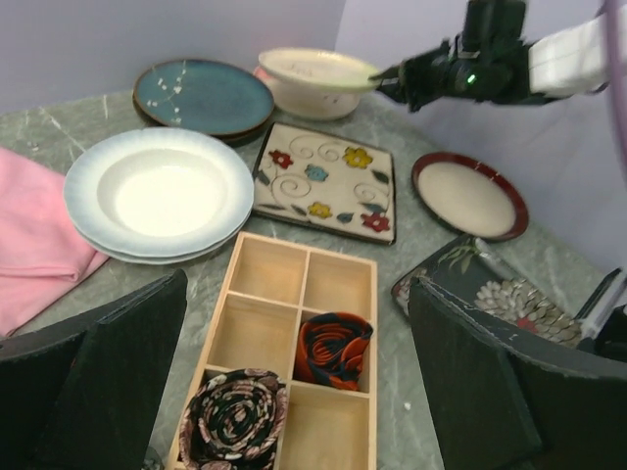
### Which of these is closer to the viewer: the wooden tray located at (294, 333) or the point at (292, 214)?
The wooden tray located at (294, 333)

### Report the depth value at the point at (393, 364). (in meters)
Approximately 0.423 m

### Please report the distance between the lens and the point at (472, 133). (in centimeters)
Approximately 69.9 cm

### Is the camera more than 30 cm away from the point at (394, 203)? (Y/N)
Y

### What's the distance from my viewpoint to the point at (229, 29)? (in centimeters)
Approximately 68.4 cm

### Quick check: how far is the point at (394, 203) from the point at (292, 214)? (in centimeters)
Approximately 16.1 cm

